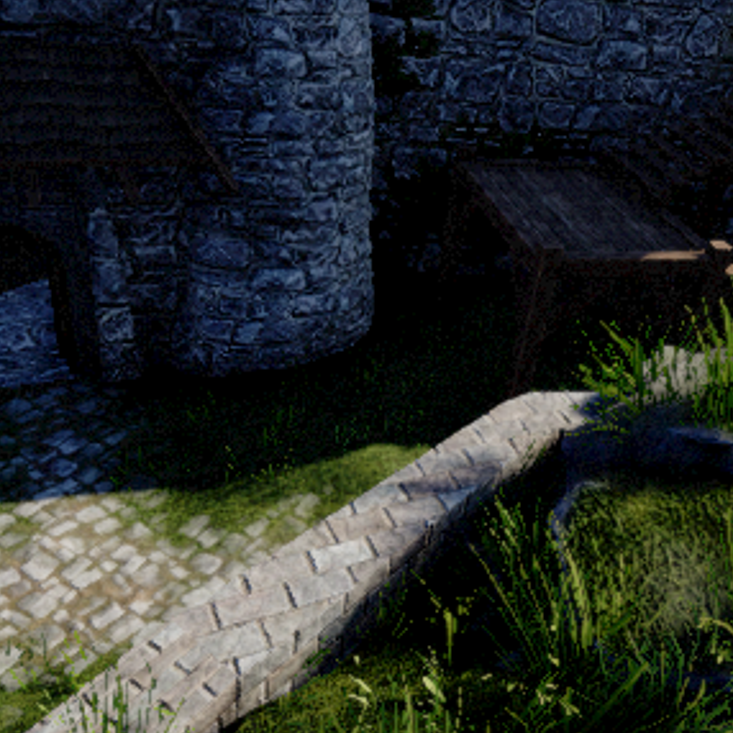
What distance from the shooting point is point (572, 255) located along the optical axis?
11.8 meters

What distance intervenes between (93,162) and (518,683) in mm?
9514

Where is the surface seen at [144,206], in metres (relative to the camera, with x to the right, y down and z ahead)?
(-3.21, -2.40, 13.06)

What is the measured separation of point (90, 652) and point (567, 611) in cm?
751

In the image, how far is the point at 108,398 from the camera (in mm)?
13801

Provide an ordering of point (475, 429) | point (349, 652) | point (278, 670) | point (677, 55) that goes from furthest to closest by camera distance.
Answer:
point (677, 55) → point (475, 429) → point (349, 652) → point (278, 670)

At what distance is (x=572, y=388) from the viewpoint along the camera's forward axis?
1422 cm

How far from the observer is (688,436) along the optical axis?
15.5ft

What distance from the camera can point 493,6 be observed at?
48.6ft

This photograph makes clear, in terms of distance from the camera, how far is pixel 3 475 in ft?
39.9

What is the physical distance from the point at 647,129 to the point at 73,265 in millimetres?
11463

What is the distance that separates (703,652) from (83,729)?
2.88 m

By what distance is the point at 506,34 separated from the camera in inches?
596

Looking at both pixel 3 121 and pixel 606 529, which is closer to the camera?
pixel 606 529

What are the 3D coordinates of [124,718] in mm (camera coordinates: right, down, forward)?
(-1050, 1588, 3844)

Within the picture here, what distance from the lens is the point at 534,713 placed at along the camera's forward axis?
3.69 meters

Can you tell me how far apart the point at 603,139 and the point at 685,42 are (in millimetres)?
2437

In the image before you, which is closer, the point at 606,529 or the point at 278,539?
the point at 606,529

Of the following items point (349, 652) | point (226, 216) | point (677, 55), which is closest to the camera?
point (349, 652)

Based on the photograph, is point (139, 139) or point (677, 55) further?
point (677, 55)

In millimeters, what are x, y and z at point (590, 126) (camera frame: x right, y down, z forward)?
(4709, -4923, 16494)

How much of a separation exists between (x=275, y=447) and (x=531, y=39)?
906 cm

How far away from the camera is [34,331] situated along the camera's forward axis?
602 inches
